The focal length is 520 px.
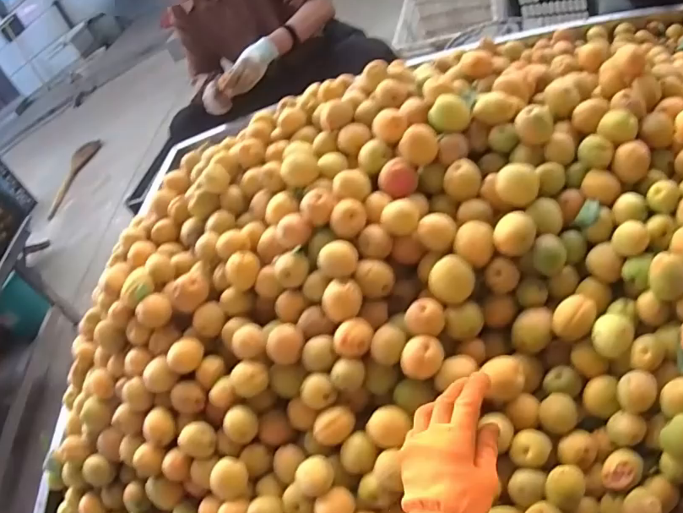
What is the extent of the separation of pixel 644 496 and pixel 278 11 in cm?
129.8

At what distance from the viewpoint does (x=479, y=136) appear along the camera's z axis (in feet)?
1.961

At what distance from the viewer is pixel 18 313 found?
1.756m

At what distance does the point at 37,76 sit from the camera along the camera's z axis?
395.7 cm

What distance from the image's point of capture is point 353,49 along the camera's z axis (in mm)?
1244

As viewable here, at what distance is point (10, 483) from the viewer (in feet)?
4.242

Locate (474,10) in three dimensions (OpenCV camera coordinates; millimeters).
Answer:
(515, -993, 1865)

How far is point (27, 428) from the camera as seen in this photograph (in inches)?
58.59

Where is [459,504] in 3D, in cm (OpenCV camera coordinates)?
(8.7, 18.6, 34.9)

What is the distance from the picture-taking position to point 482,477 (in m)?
0.366

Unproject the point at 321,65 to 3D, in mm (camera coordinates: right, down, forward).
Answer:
(-55, -477, 1233)

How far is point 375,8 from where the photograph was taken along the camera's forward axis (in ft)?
7.425

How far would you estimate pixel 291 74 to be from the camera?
1.250m
